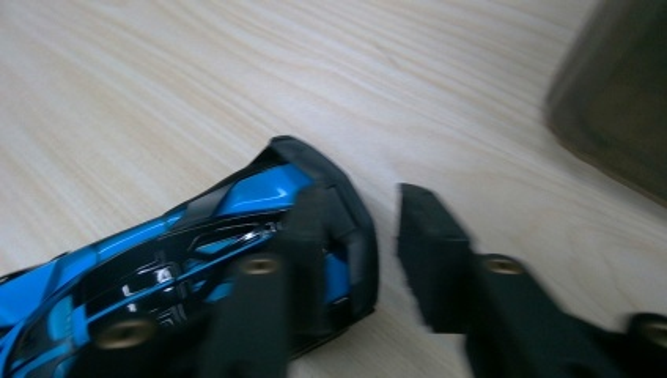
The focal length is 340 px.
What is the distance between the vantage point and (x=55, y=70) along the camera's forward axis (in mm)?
197

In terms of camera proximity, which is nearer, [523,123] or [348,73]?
[523,123]

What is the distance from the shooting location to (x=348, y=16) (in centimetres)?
20.0

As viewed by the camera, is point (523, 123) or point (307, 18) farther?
point (307, 18)

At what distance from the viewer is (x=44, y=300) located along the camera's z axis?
90 mm

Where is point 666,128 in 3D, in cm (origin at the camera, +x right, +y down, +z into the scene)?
(12.0, -2.2, 12.3)

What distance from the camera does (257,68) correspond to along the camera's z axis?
18.7cm

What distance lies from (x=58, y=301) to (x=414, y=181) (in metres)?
0.13

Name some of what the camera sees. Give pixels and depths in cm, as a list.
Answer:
- glossy blue-and-black plastic toy car (195, 260): 9.5 cm

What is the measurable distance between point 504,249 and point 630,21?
86mm

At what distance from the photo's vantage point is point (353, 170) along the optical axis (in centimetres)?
15.5

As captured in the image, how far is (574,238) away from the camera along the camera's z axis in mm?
135

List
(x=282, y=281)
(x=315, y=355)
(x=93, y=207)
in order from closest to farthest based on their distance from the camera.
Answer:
(x=282, y=281)
(x=315, y=355)
(x=93, y=207)

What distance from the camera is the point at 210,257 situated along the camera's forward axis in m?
0.10

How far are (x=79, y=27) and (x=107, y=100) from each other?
0.231ft

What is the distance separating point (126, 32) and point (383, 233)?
7.77 inches

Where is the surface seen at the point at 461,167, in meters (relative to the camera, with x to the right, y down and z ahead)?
(0.057, -0.009, 0.152)

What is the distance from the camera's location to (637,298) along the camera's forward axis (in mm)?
124
